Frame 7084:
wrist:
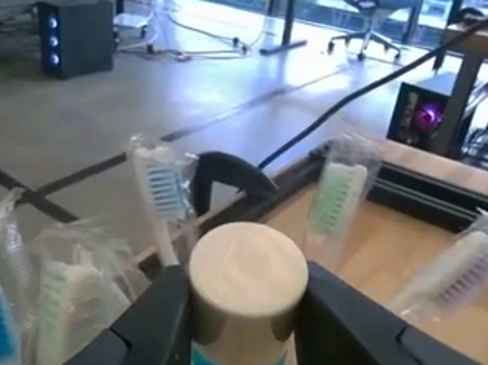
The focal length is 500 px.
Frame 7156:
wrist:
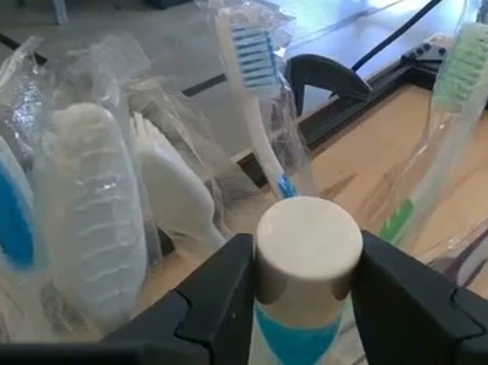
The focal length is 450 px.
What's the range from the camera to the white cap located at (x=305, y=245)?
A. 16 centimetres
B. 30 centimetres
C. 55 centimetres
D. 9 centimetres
D
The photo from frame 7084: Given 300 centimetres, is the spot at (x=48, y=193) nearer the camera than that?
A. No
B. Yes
B
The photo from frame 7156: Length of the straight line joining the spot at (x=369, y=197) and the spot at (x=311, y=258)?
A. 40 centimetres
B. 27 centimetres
B
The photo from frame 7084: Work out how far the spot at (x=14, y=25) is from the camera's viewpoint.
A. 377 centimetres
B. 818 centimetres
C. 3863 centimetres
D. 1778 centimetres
A
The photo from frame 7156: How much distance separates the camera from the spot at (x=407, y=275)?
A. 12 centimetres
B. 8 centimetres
B
